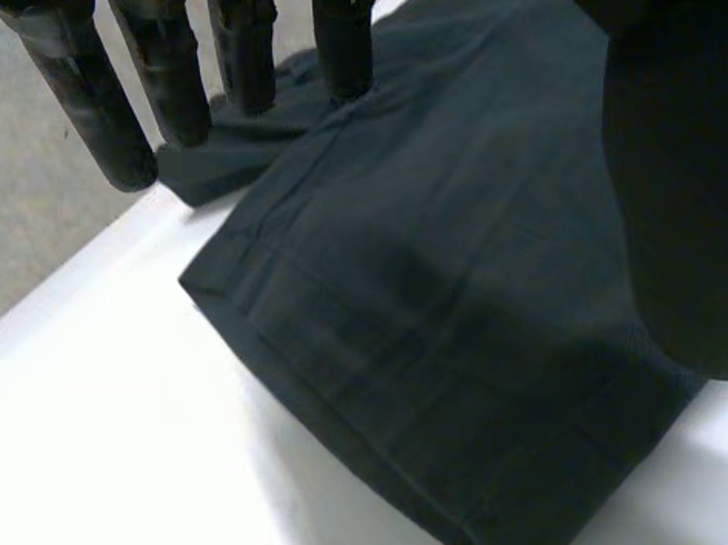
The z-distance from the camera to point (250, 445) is 22.5 centimetres.
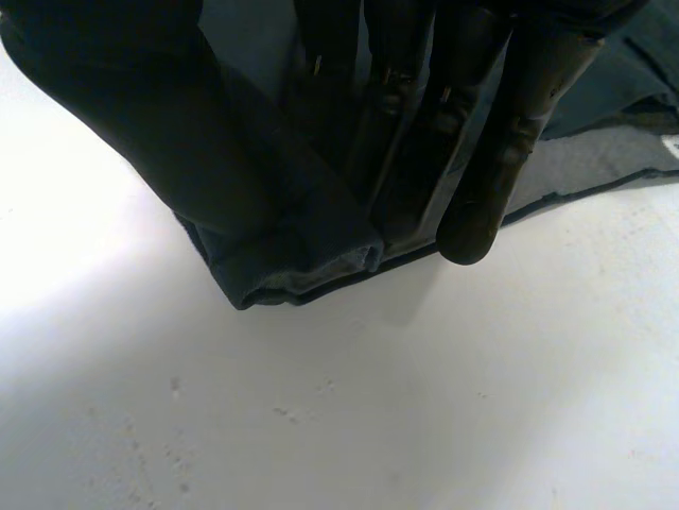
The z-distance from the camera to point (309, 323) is 13.4 centimetres.
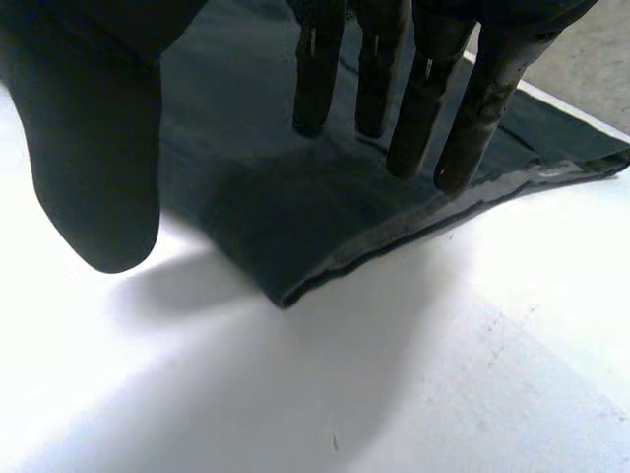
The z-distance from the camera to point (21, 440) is 9.4 centimetres.
